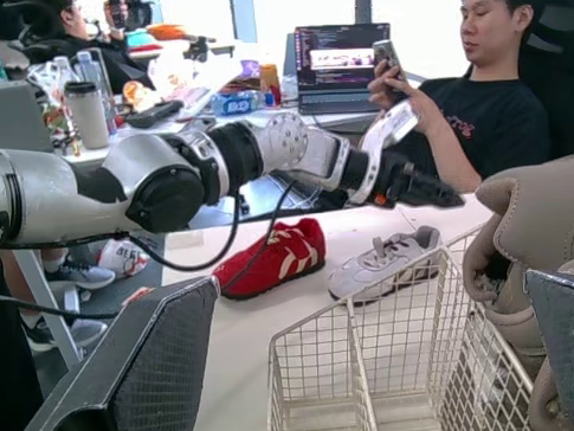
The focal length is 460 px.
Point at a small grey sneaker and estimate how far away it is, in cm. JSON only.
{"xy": [391, 258], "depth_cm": 57.5}
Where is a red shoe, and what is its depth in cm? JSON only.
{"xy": [292, 255], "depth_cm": 59.9}
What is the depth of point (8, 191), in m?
0.304
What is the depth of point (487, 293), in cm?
26.4
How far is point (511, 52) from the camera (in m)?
1.077
